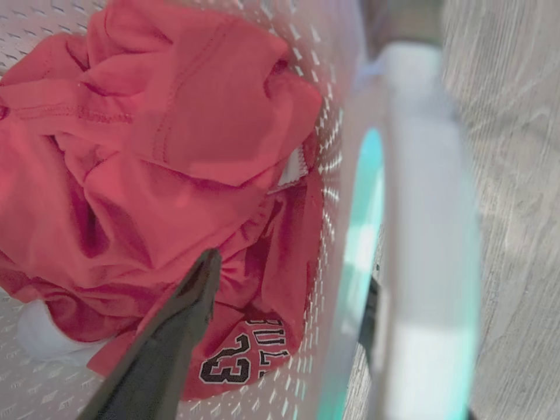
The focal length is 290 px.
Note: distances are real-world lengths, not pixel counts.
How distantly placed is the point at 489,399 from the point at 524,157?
0.577 feet

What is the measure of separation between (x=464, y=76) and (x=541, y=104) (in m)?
0.051

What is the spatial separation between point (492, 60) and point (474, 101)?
0.027 metres

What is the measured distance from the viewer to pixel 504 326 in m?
0.200

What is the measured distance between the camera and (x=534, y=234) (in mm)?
190

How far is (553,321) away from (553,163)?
109 mm

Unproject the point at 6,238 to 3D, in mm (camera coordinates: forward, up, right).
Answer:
(169, -18, -170)

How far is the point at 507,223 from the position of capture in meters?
0.192

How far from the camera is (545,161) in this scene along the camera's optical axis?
7.22 inches

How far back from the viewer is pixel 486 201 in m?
0.192

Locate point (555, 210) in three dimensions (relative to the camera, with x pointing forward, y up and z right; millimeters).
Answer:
(186, 0, 181)

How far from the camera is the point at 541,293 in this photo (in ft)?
0.633

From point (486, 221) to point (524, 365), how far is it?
0.108m

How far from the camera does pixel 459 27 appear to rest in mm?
182

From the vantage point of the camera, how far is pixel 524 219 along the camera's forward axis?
190 mm

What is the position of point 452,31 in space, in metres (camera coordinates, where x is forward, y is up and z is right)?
(0.184, 0.116, 0.112)

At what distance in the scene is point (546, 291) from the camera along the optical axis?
0.192 m

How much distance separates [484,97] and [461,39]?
0.040 m
